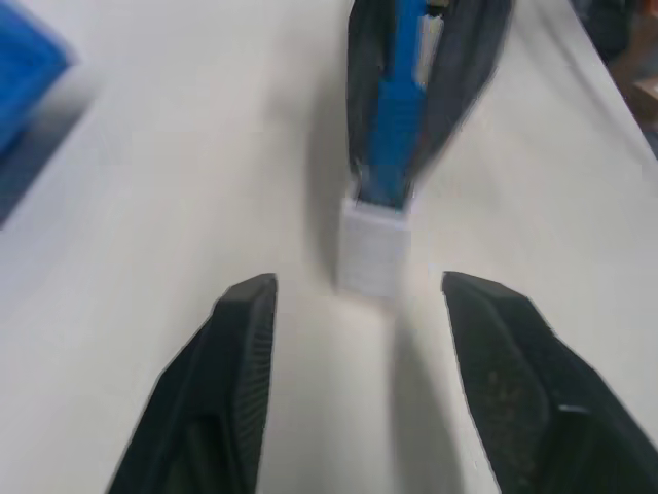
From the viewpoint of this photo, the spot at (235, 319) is 7 centimeters away.
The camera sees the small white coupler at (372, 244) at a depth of 12 centimeters.
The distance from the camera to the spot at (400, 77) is 10 centimeters.
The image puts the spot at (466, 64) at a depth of 10 centimeters.
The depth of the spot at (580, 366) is 6 centimeters.
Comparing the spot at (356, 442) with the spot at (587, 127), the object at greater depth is the spot at (587, 127).
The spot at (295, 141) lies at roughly 18 centimeters from the camera.
